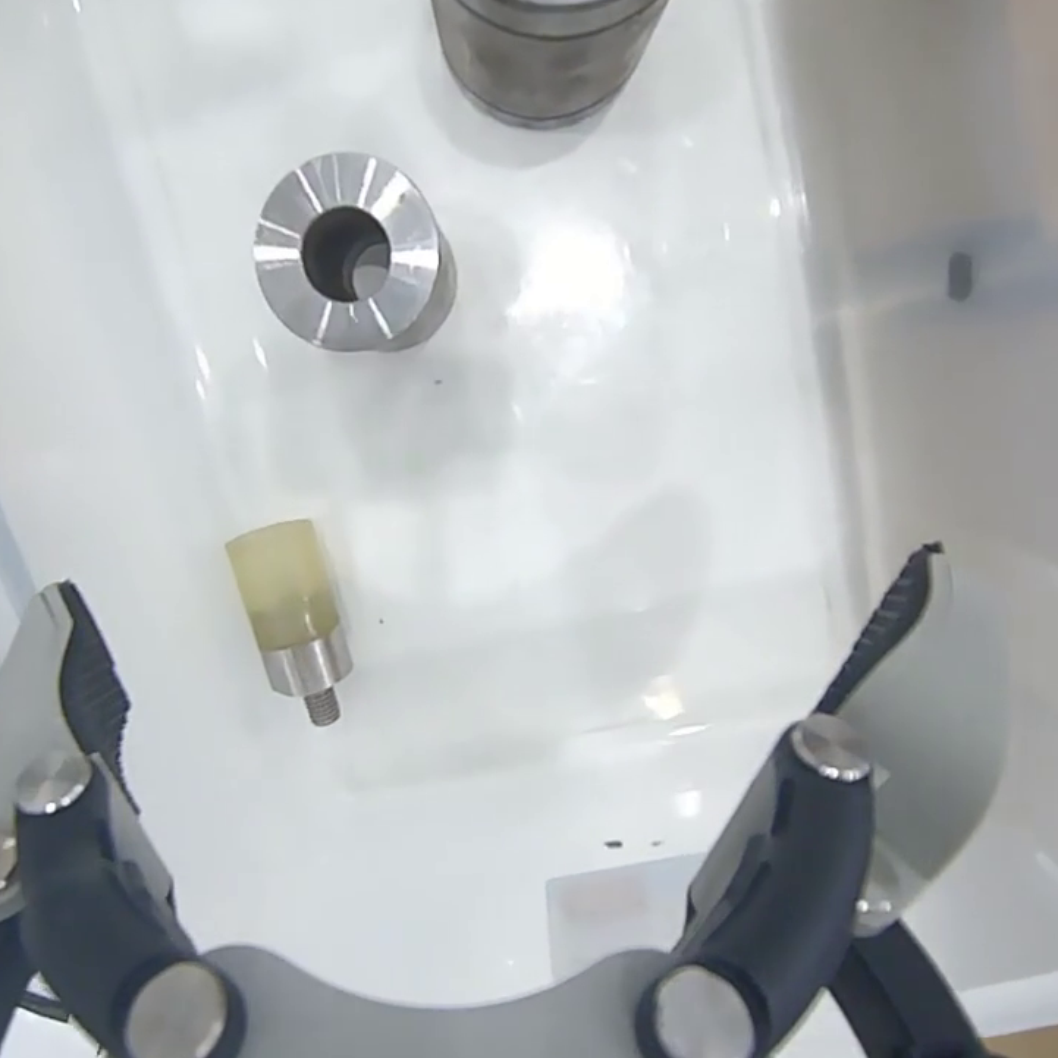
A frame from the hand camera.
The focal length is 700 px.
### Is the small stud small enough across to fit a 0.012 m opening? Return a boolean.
False

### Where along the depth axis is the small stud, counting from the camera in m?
0.20 m from the camera.

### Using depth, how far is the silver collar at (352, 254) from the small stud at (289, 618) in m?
approx 0.10 m

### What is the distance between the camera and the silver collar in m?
That's 0.15 m.

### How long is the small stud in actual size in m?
Around 0.06 m, longest side.

